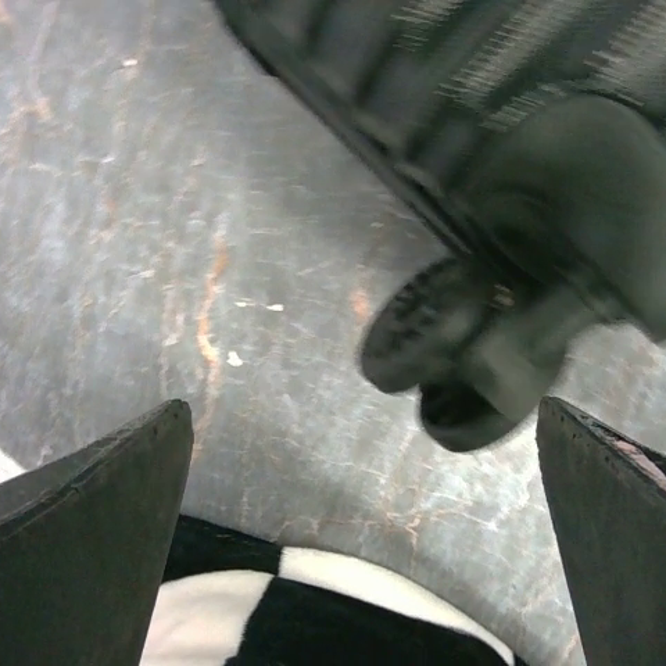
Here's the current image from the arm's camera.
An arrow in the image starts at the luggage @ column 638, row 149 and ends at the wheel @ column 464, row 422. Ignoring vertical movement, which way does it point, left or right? left
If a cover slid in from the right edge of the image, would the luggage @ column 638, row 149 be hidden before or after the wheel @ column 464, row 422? before
